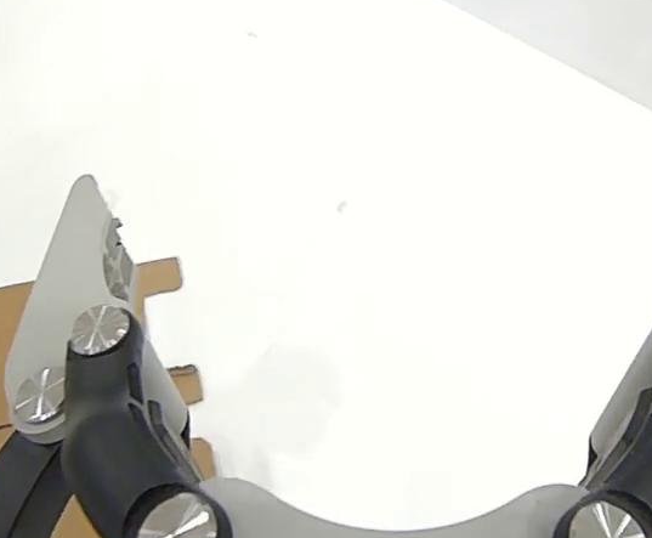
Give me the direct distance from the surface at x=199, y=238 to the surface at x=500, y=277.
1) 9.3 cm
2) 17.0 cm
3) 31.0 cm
2
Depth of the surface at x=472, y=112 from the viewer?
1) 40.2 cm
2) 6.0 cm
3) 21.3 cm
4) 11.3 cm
1
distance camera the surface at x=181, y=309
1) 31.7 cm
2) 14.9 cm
1
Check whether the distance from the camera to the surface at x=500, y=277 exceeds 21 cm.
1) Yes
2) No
1
